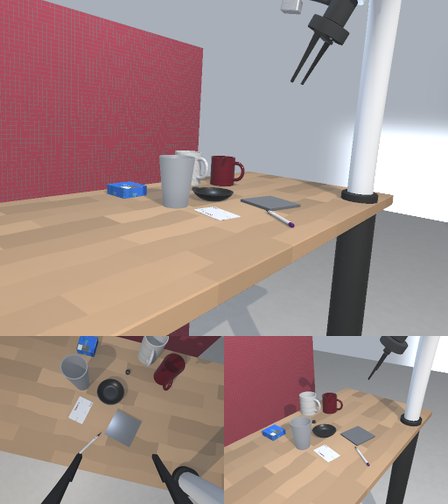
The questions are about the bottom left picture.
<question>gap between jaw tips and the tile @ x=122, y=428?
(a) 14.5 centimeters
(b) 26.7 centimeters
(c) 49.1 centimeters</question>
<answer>(b)</answer>
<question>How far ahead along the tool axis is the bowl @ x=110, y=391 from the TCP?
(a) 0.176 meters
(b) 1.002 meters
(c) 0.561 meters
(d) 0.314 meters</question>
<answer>(d)</answer>
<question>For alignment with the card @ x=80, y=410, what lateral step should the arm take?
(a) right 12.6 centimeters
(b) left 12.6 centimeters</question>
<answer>(b)</answer>
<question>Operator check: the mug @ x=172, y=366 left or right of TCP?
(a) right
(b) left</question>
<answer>(a)</answer>
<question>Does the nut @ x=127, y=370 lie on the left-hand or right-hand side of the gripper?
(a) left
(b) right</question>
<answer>(b)</answer>
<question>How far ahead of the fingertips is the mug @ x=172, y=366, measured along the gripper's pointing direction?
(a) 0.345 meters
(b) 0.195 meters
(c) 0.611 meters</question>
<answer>(a)</answer>
